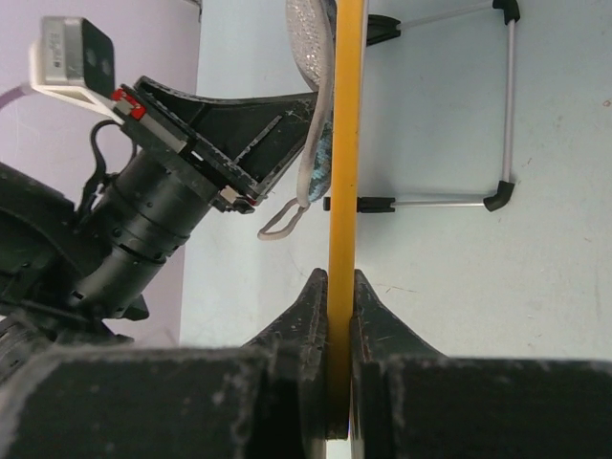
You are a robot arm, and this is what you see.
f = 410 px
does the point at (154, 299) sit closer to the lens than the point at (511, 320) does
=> no
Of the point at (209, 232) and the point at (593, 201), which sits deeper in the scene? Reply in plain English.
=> Looks like the point at (209, 232).
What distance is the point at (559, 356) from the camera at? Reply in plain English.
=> 0.260 m.
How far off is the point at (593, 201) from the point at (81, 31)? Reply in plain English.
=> Looks like 0.330 m.
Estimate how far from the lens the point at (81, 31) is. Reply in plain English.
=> About 0.250 m from the camera.
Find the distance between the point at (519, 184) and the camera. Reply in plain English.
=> 0.281 m.
